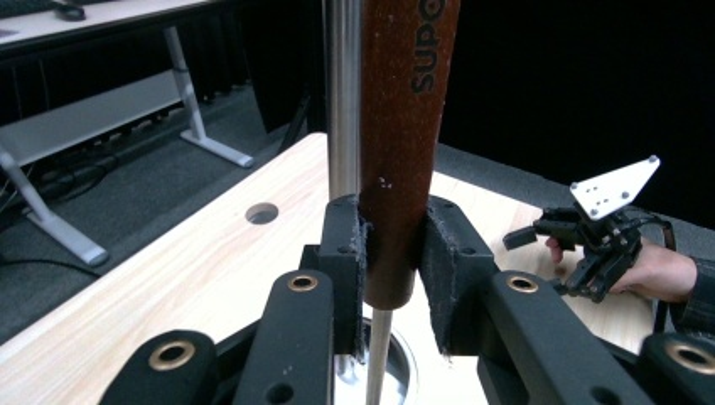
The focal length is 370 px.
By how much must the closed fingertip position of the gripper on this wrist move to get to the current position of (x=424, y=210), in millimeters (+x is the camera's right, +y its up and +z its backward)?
(7, 6, 20)

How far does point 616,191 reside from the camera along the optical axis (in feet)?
1.222

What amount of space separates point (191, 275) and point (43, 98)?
1516mm

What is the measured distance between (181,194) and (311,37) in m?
0.865

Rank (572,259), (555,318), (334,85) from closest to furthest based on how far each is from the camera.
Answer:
(555,318) → (334,85) → (572,259)

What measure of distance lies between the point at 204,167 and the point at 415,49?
1844mm

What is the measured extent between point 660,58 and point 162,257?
1187mm

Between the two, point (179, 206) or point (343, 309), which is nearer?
point (343, 309)

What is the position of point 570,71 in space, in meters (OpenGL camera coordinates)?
(0.592, 0.365, -1.010)

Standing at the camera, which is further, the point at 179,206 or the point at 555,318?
the point at 179,206

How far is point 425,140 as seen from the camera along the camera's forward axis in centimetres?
8.1

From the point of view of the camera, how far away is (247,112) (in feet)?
7.204

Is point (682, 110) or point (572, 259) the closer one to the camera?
point (572, 259)

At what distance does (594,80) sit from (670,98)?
0.608 ft

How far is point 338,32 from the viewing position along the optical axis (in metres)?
0.151

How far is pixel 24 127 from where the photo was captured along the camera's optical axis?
129.8cm

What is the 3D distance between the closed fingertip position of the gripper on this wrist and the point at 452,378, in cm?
32.9

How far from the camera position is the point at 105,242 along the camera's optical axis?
4.521 feet

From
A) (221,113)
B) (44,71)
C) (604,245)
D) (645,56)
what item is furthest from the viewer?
(221,113)

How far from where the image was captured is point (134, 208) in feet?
4.989

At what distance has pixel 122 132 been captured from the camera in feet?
6.339

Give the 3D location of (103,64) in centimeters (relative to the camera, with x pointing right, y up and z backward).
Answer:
(-110.4, 59.9, -157.6)

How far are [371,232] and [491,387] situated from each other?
4.4 cm

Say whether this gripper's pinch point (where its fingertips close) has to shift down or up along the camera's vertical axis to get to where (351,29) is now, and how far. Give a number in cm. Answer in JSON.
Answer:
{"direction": "up", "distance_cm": 7.8}

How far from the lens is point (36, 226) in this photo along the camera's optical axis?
1.421m

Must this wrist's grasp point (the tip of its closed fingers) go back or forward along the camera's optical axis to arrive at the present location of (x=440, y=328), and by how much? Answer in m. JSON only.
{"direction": "back", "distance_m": 0.030}

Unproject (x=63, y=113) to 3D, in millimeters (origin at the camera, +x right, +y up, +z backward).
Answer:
(-1125, 340, -1386)
